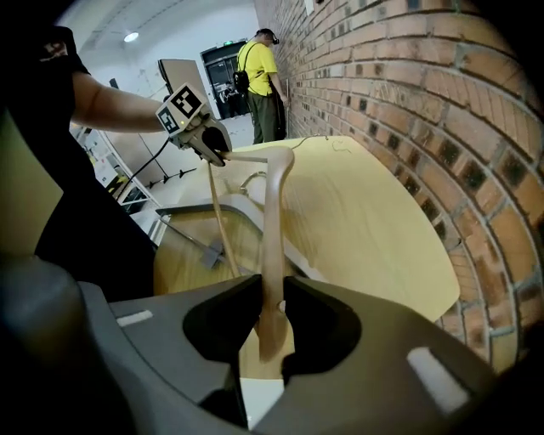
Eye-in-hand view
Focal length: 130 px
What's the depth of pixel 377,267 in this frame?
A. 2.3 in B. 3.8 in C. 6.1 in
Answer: C. 6.1 in
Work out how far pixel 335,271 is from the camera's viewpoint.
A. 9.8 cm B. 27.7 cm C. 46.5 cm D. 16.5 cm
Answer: D. 16.5 cm
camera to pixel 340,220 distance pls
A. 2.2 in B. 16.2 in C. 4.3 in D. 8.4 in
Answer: D. 8.4 in
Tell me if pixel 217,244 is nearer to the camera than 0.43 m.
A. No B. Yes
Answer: B. Yes
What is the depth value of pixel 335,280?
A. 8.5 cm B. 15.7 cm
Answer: B. 15.7 cm
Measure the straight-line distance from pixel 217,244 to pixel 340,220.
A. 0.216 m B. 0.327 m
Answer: A. 0.216 m
